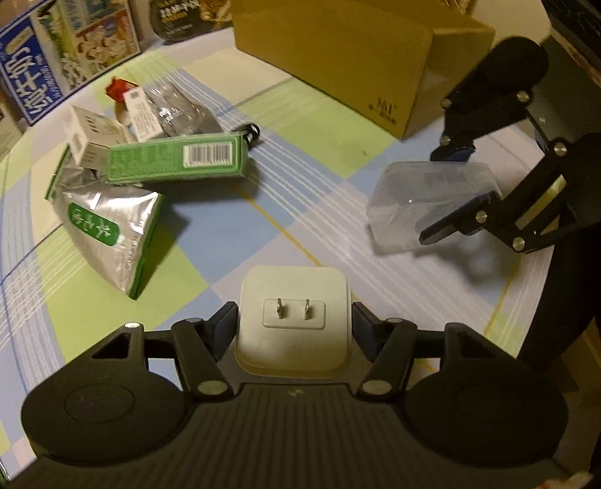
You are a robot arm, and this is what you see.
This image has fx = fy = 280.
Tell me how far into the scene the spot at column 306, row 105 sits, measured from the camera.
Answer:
299 mm
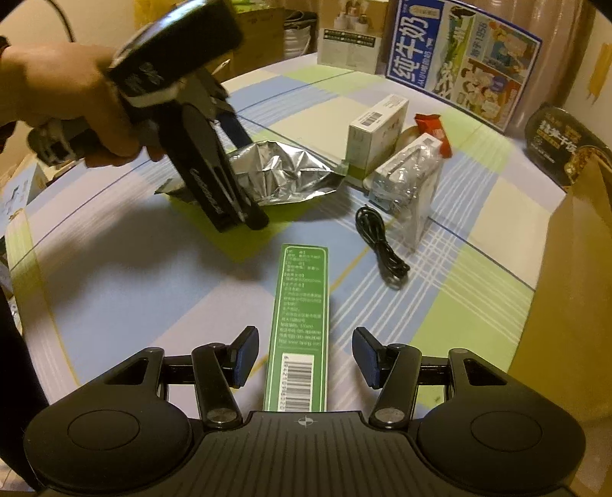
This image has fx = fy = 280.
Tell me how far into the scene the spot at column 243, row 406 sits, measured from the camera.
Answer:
174 mm
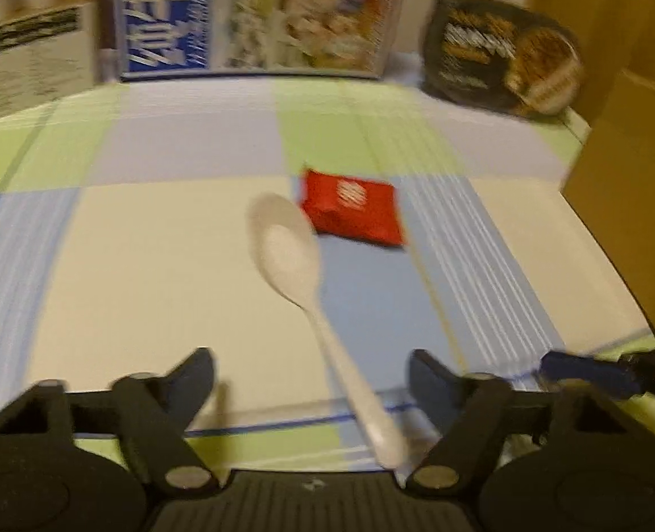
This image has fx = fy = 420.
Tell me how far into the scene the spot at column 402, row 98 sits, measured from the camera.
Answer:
401 mm
